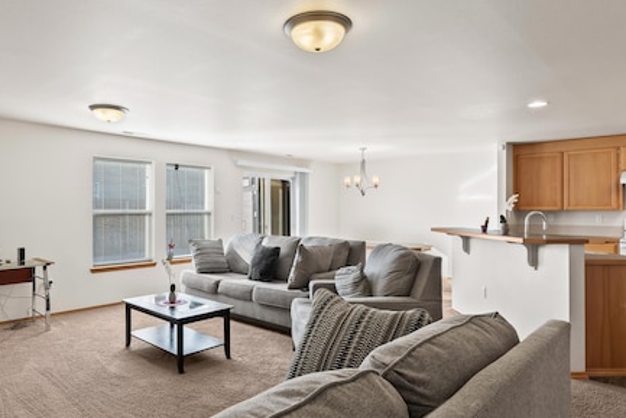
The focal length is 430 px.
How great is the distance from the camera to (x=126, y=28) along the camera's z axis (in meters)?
2.29

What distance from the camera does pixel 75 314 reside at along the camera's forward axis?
16.2 ft

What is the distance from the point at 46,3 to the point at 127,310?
267cm

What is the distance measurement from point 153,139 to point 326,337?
5072mm

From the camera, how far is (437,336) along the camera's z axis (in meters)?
1.18

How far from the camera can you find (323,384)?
2.76 ft

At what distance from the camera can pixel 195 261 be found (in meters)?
5.26

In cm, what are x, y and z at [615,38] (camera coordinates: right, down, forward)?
(174, -99, 262)

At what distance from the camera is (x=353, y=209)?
9228mm

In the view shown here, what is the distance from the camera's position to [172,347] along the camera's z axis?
11.1ft

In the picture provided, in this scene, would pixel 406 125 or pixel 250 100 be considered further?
pixel 406 125

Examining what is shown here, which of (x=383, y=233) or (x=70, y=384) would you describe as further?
(x=383, y=233)

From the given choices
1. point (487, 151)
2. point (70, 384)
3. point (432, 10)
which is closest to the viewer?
point (432, 10)

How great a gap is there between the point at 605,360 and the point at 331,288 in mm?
2167

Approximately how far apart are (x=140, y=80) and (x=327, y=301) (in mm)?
2458

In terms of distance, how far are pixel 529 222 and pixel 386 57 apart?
530 cm

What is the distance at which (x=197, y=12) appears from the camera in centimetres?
213

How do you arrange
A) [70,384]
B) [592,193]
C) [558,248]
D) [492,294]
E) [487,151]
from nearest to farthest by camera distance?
[70,384], [558,248], [492,294], [592,193], [487,151]

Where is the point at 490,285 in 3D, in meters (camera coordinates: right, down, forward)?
(1.82, 0.79, 4.58)

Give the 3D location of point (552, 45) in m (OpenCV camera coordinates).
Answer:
(1.44, -0.99, 2.71)

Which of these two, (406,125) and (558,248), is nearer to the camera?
(558,248)

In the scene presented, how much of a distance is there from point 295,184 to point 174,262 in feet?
10.8

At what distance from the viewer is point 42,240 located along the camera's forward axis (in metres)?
4.75
